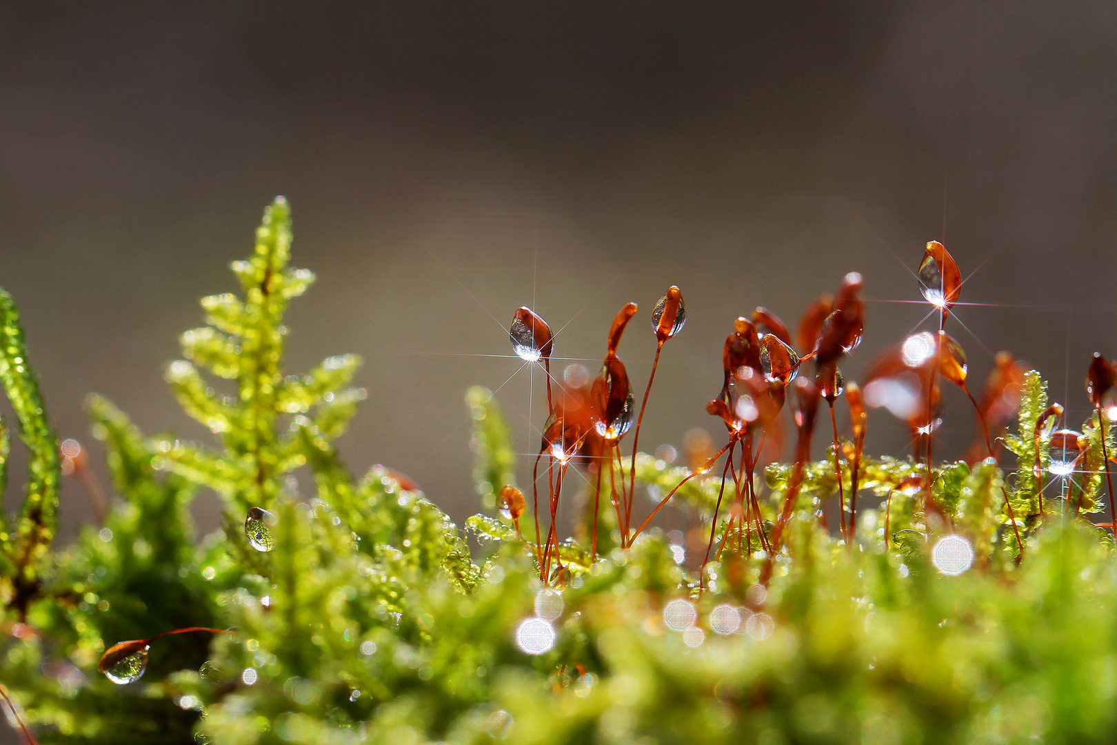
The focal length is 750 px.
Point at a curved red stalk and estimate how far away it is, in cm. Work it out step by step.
Pixel: (634, 443)
Opposite edges: (623, 546), (657, 341)
Span in pixels = sqrt((657 - 623)**2 + (546 - 341)**2) = 208 px
Real span ~ 1.2 cm
Depth = focal length * real span / span in pixels = 750 * 1.2 / 208 = 4.3 cm
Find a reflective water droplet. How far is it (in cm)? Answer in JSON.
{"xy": [940, 277], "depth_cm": 4.0}
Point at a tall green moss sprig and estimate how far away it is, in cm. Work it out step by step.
Pixel: (255, 379)
Opposite edges: (237, 515), (279, 198)
Span in pixels = sqrt((279 - 237)**2 + (515 - 198)**2) = 320 px
Real span ~ 2.0 cm
Depth = focal length * real span / span in pixels = 750 * 2.0 / 320 = 4.7 cm
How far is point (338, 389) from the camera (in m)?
0.048
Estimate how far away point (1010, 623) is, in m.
0.022
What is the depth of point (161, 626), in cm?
4.6
